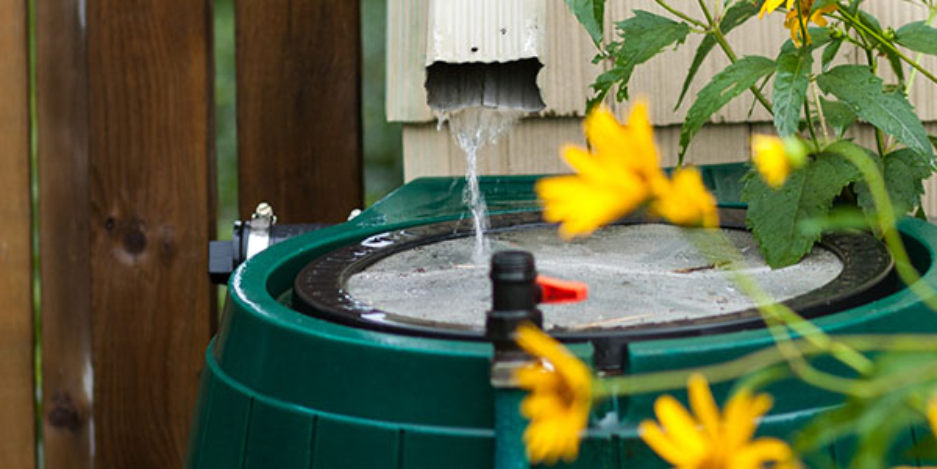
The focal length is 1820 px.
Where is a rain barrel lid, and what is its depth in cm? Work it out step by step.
Location: (612, 269)
Edges: (294, 288), (889, 274)
Size in pixels = sqrt((889 - 294)^2 + (288 - 274)^2) = 595 px
True size ≈ 48.6 cm
Distance = focal length * true size / size in pixels = 1820 * 48.6 / 595 = 148.7 cm
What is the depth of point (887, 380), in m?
0.876
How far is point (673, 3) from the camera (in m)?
2.210
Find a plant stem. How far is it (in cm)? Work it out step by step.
Location: (778, 310)
Edges: (694, 236), (867, 372)
Size in pixels = sqrt((867 - 694)^2 + (372 - 236)^2) = 220 px
True size ≈ 12.3 cm
Distance = focal length * true size / size in pixels = 1820 * 12.3 / 220 = 101.8 cm
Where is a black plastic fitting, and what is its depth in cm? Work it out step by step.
Location: (513, 297)
Edges: (505, 350), (519, 250)
Size in pixels = sqrt((519 - 505)^2 + (350 - 250)^2) = 101 px
True size ≈ 6.6 cm
Distance = focal length * true size / size in pixels = 1820 * 6.6 / 101 = 118.9 cm
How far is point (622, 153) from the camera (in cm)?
89.1
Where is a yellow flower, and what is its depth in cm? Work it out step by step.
Location: (617, 179)
Edges: (537, 182), (700, 185)
Size in pixels = sqrt((700 - 537)^2 + (185 - 182)^2) = 163 px
True size ≈ 7.9 cm
Distance = focal length * true size / size in pixels = 1820 * 7.9 / 163 = 88.2 cm
